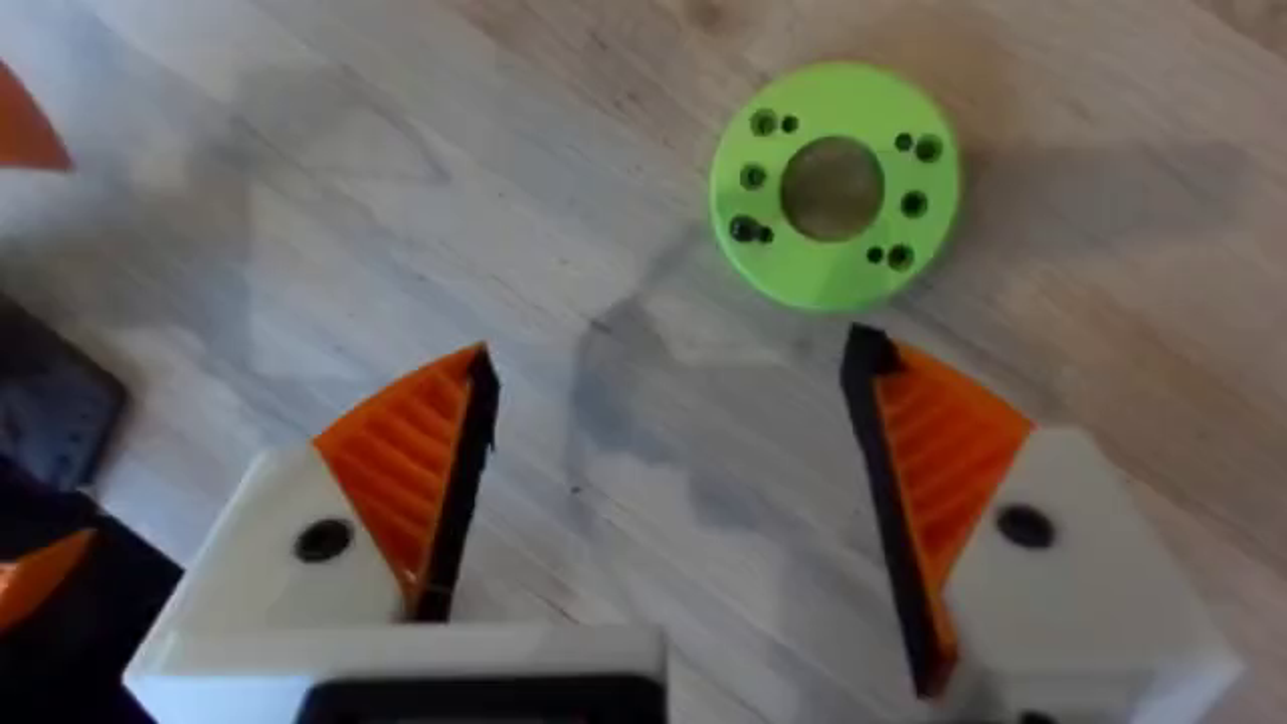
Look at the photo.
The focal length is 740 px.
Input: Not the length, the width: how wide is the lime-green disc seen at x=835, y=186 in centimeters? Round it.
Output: 9
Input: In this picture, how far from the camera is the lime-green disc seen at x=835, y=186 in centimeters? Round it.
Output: 29
